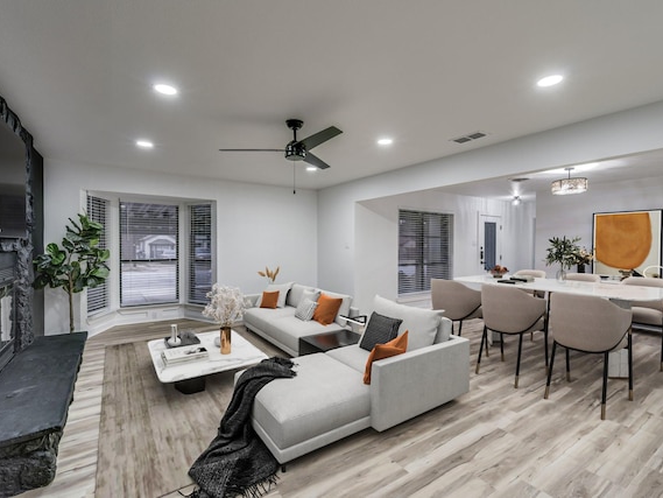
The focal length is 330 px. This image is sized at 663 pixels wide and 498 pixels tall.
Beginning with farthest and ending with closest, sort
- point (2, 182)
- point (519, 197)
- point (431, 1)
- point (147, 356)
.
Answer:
point (519, 197) > point (147, 356) > point (2, 182) > point (431, 1)

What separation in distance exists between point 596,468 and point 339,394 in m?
1.69

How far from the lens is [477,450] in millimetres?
2307

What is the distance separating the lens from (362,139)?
3.77 metres

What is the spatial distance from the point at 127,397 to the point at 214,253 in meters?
3.24

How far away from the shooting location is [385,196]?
5552mm

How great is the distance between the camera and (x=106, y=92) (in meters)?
2.61

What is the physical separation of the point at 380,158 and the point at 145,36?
319 cm

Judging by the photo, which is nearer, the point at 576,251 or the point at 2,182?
the point at 2,182

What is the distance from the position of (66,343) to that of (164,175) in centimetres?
296

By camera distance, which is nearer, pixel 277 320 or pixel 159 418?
pixel 159 418

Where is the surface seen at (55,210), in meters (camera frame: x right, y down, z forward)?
(-3.89, -0.54, 4.70)

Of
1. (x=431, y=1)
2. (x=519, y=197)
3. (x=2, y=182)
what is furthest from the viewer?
(x=519, y=197)

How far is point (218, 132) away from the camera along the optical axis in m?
3.50

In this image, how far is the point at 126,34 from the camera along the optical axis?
1.89 metres

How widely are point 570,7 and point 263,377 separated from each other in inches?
113

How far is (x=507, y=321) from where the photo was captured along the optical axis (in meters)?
3.52

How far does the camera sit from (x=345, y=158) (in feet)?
15.0

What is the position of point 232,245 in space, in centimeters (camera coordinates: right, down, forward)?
(-183, -7, 618)

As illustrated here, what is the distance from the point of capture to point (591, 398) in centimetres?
306

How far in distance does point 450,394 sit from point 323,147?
298 centimetres

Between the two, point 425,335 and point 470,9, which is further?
point 425,335

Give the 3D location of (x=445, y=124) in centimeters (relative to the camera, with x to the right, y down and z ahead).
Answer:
(113, -123, 331)
